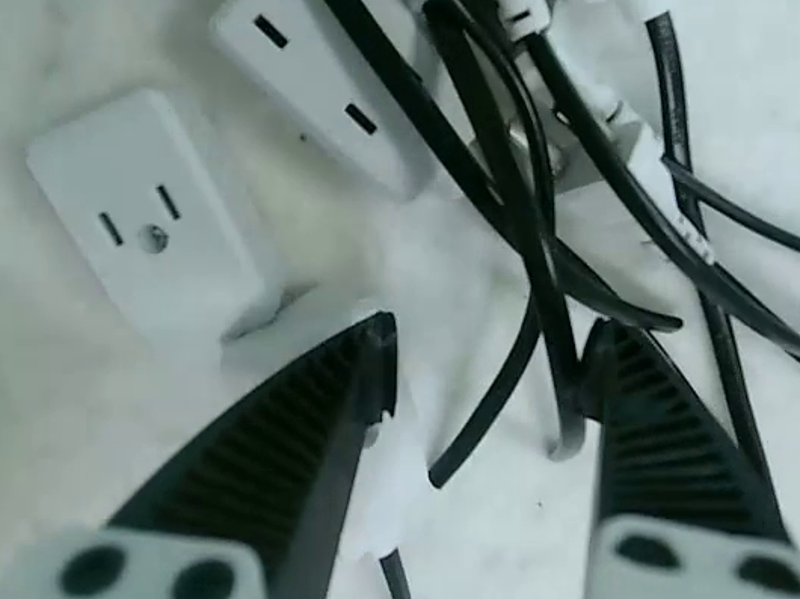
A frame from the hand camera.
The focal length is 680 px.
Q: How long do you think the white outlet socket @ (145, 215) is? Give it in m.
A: approximately 0.050 m
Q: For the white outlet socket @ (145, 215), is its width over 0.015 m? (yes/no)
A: yes
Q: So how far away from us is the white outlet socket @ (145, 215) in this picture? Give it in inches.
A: approximately 5.0 in
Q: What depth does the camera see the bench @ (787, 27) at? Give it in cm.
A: approximately 14.5 cm
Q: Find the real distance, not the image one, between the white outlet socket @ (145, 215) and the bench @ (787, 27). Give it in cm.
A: approximately 13.6 cm
